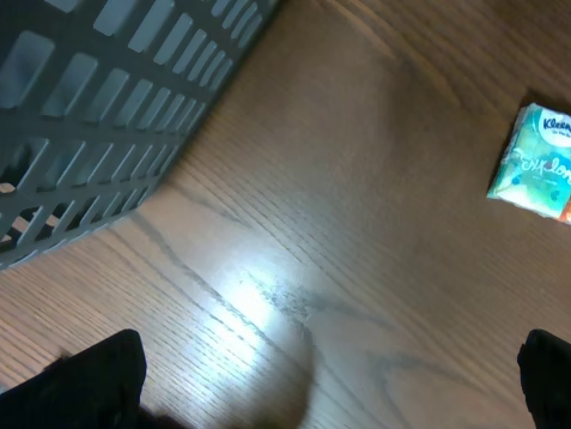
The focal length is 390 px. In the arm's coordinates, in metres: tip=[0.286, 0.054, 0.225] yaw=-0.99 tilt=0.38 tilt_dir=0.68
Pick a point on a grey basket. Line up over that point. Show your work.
Grey basket: pixel (84, 79)
Where the gripper would land: (336, 235)
Gap right in the picture ≈ -0.098 m
Gap up in the picture ≈ 0.081 m
Picture right, in the arm's axes = (cos(yaw), sin(yaw)) = (cos(-0.99), sin(-0.99)) = (0.549, -0.836)
Picture up, in the arm's axes = (-sin(yaw), cos(yaw)) = (0.836, 0.549)
Move = gap right × picture right + gap up × picture up = -0.098 × (0.549, -0.836) + 0.081 × (0.836, 0.549) = (0.014, 0.126) m
New position = tip + move = (0.286, 0.054) + (0.014, 0.126) = (0.300, 0.180) m
Length of the move = √(0.014² + 0.126²) = 0.127 m
Lined up before moving (within 0.02 m)? 0.127 ≥ 0.02, so no
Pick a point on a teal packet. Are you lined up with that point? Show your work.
Teal packet: pixel (553, 138)
Where the gripper would land: (336, 235)
Gap right in the picture ≈ 0.158 m
Gap up in the picture ≈ 0.078 m
Picture right, in the arm's axes = (cos(yaw), sin(yaw)) = (cos(-0.99), sin(-0.99)) = (0.549, -0.836)
Picture up, in the arm's axes = (-sin(yaw), cos(yaw)) = (0.836, 0.549)
Move = gap right × picture right + gap up × picture up = 0.158 × (0.549, -0.836) + 0.078 × (0.836, 0.549) = (0.152, -0.089) m
New position = tip + move = (0.286, 0.054) + (0.152, -0.089) = (0.438, -0.035) m
Length of the move = √(0.152² + (-0.089)²) = 0.176 m
Lined up (within 0.02 m)? 0.176 ≥ 0.02, so no
